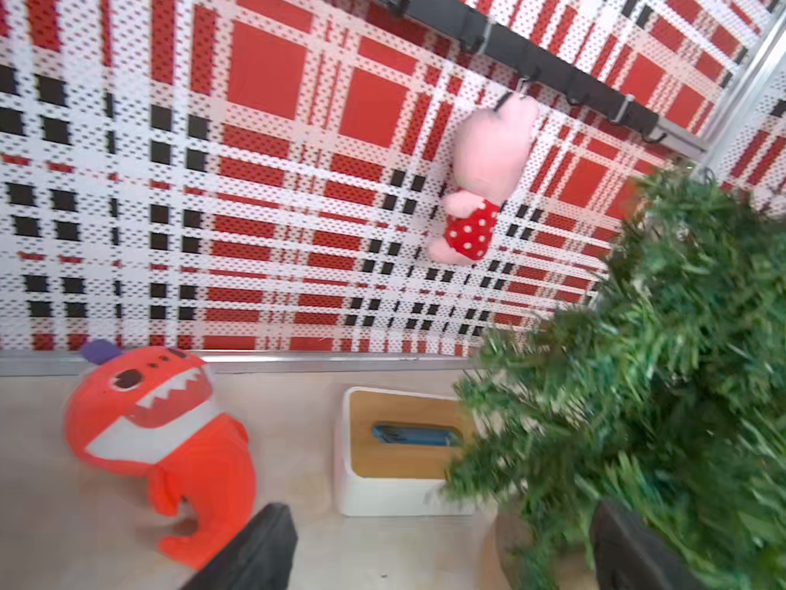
> Quick one: lateral offset from the jaws to the orange shark plush @ (148,425)? Use centimeters. Use a full sentence.
Compared with the fingertips, the orange shark plush @ (148,425) sits off to the side by 25.2 cm to the left.
> how far till the fingertips are even with the orange shark plush @ (148,425)
Use centimeters. Use a full sentence.
Along the tool axis, the orange shark plush @ (148,425) sits beyond the tool tip by 19.5 cm.
